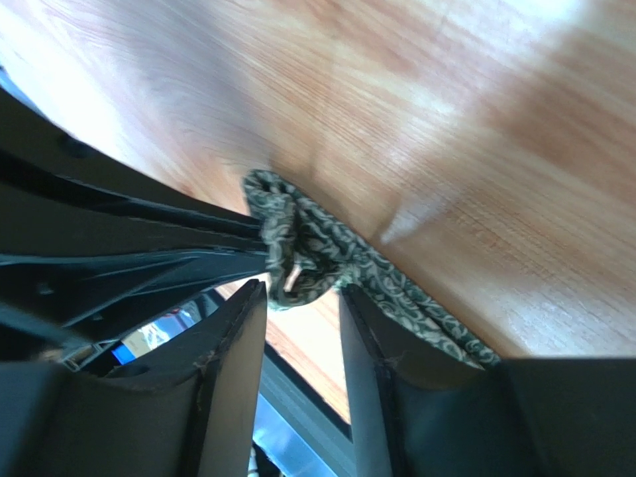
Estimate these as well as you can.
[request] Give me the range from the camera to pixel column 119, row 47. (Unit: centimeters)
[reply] Maybe 19.5 centimeters.
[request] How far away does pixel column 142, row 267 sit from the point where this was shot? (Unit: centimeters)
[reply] 14.0 centimeters from the camera.
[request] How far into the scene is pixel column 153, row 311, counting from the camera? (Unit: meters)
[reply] Maybe 0.160 meters.
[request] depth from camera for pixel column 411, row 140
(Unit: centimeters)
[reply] Looks like 10.4 centimeters.
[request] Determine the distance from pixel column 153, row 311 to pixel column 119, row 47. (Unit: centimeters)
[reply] It comes to 12.6 centimeters.
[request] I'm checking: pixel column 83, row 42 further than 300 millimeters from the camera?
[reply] No
